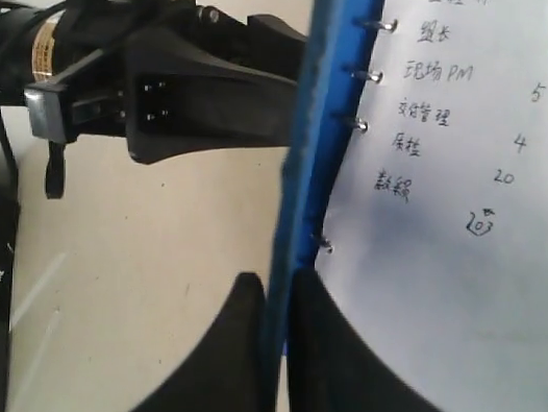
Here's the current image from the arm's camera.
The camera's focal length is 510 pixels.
Prompt: Can you see whether point 24,334 or point 390,410 is farther from the camera?
Response: Point 24,334.

Prompt: please estimate depth for point 155,150
Round it.
Response: Approx. 21 cm.

Prompt: Please estimate how far point 155,150 lies from point 92,247. Round it.
Response: Approx. 33 cm.

Prompt: Nearer to camera: point 178,308, or point 169,99?
Response: Point 169,99.

